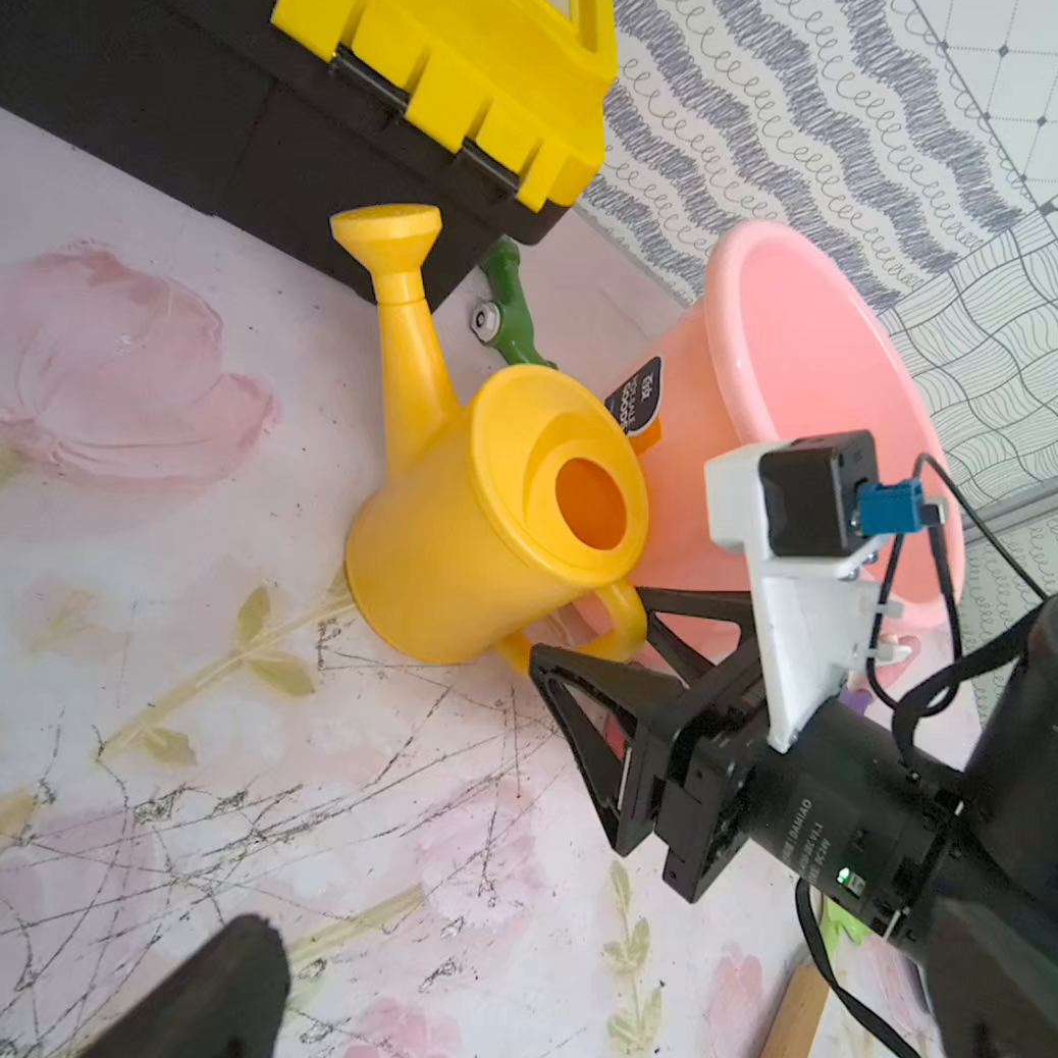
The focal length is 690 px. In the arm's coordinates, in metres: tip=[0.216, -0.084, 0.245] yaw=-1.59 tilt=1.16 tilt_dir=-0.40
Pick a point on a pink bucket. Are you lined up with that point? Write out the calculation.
Pink bucket: at (779, 358)
Spot straight below the gripper: (190, 986)
Gap right in the image ≈ 0.218 m
Gap up in the image ≈ 0.327 m
Image right, in the arm's axes = (cos(yaw), sin(yaw)) = (cos(-1.59), sin(-1.59)) = (-0.019, -1.000)
Image up, in the arm's axes = (-sin(yaw), cos(yaw)) = (1.000, -0.019)
Move = gap right * image right + gap up * image up = 0.218 * (-0.019, -1.000) + 0.327 * (1.000, -0.019) = (0.323, -0.224) m
Goal = tip + move = (0.216, -0.084) + (0.323, -0.224) = (0.539, -0.308) m
Length of the move = sqrt(0.323^2 + (-0.224)^2) = 0.393 m
Lined up (within 0.02 m)? 0.393 >= 0.02, so no
